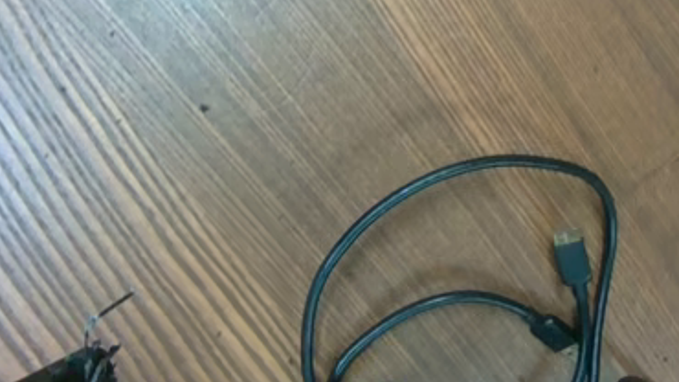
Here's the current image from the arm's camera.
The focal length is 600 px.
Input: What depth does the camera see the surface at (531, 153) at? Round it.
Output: The estimated depth of the surface at (531, 153) from the camera is 11 inches.
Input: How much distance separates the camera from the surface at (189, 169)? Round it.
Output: Seen from the camera, the surface at (189, 169) lies at a depth of 11 inches.
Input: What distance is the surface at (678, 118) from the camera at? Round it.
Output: The picture puts the surface at (678, 118) at a depth of 11 inches.
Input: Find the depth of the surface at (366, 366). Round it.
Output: Along the camera's viewing axis, the surface at (366, 366) is 11 inches out.
